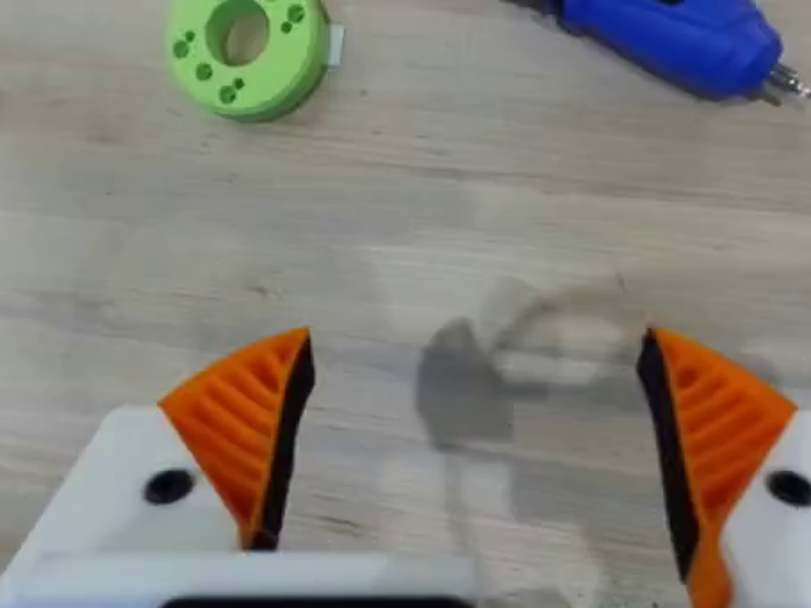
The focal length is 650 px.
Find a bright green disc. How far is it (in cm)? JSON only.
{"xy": [255, 90], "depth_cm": 35.5}
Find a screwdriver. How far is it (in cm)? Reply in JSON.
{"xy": [703, 43], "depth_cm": 30.1}
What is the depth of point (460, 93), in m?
0.359
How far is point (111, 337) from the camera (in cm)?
39.2
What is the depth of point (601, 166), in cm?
34.8
